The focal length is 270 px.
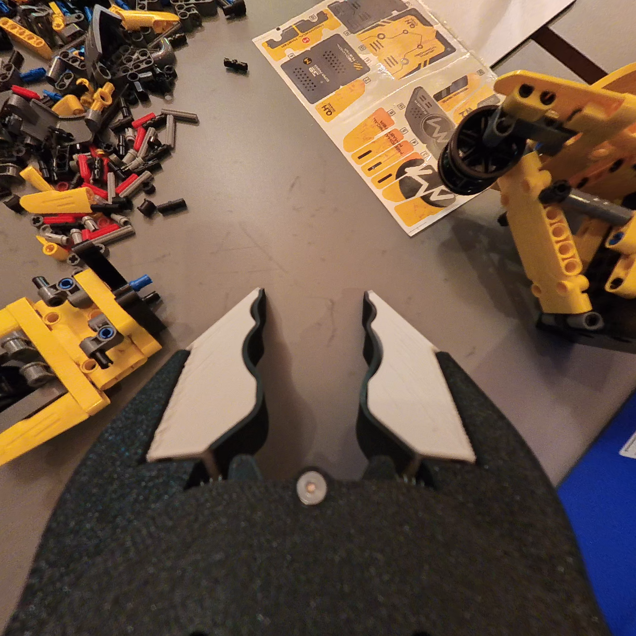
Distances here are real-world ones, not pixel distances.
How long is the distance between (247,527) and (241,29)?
0.977 ft

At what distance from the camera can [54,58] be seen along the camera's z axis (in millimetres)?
184

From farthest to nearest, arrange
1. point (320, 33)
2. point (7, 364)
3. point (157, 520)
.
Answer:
point (320, 33) → point (7, 364) → point (157, 520)

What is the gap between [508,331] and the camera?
6.02 inches

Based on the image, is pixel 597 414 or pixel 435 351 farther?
pixel 597 414

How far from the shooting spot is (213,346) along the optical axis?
3.69 inches

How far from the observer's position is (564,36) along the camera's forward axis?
0.205 meters

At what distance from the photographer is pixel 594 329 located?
0.379 ft

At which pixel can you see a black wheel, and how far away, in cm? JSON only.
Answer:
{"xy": [476, 155], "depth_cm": 11.9}

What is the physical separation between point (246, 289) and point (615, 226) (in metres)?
0.174

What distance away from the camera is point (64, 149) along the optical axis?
0.164m

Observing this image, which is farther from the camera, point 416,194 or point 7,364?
point 416,194

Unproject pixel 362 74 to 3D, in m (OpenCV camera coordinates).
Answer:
(0.032, -0.173, 0.190)

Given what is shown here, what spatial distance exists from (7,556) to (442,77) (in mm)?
370

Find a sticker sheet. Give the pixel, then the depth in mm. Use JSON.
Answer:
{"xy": [371, 96], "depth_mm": 186}

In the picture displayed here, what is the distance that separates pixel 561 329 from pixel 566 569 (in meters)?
0.130

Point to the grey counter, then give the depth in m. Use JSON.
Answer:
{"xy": [309, 213], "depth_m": 0.167}

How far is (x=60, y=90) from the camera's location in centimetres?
17.4

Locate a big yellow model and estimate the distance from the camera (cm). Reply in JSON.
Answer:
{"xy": [557, 220], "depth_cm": 11.5}

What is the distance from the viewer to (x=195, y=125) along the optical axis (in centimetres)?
17.9

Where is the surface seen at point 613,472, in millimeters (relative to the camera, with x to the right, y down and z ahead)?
(131, 69, 118)
